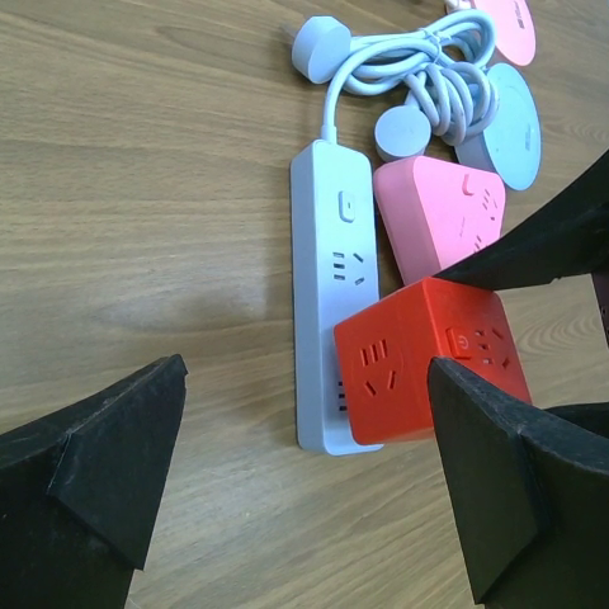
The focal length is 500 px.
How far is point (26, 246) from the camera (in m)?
0.206
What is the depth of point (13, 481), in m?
0.068
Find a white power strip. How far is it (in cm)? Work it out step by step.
Location: (331, 178)
Endpoints: (331, 143), (340, 454)
Apparent span = sqrt((340 - 331)^2 + (454 - 143)^2) = 311 px
True span ≈ 17.2 cm
Distance = focal length * true span / apparent span = 500 * 17.2 / 311 = 27.7 cm
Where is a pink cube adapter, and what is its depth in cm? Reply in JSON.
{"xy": [442, 208], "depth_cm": 30.8}
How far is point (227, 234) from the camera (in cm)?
26.5
